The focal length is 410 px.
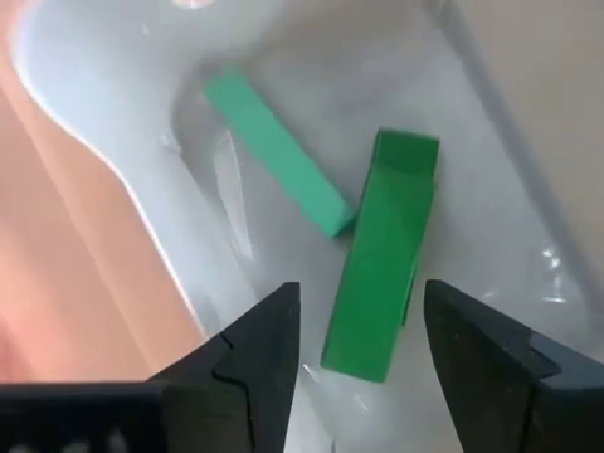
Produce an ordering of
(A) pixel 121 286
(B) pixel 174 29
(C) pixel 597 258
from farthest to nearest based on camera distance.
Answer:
(A) pixel 121 286 > (C) pixel 597 258 > (B) pixel 174 29

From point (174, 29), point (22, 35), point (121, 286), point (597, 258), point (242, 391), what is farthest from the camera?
point (121, 286)

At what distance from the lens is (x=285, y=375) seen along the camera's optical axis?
0.08m

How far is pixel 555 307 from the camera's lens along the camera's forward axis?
16.4 centimetres

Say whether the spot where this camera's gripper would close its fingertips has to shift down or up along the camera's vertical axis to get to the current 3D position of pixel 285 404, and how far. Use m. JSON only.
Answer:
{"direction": "down", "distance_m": 0.019}

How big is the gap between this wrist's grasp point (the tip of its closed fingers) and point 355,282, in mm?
40

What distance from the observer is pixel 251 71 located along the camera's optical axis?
0.17 m

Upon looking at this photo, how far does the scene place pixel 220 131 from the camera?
178mm

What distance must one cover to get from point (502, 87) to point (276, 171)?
0.336 feet

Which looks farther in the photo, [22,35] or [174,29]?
[174,29]

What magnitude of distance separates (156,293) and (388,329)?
102 mm

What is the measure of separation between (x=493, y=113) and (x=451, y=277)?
7.3 centimetres

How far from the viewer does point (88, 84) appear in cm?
12.3

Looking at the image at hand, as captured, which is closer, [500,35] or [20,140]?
[500,35]

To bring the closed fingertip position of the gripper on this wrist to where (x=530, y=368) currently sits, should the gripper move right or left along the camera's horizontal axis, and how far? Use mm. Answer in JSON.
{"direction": "right", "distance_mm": 17}

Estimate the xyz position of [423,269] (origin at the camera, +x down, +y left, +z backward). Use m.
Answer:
(0.019, -0.052, -0.171)

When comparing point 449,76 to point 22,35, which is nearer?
point 22,35

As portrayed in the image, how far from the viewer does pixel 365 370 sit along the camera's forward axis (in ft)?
0.48

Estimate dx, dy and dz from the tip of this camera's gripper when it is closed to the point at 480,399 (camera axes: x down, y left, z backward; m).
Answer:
(0.013, -0.015, 0.035)

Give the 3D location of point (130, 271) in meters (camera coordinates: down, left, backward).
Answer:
(0.020, 0.075, -0.184)

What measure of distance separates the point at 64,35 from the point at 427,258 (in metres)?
0.15

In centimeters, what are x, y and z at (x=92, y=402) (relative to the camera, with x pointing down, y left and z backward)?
(1.5, 1.8, -3.6)

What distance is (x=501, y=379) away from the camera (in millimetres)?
65

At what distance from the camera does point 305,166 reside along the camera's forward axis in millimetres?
153

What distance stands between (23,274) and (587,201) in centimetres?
24.3

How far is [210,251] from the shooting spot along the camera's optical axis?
0.573 feet

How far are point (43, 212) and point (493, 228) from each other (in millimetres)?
198
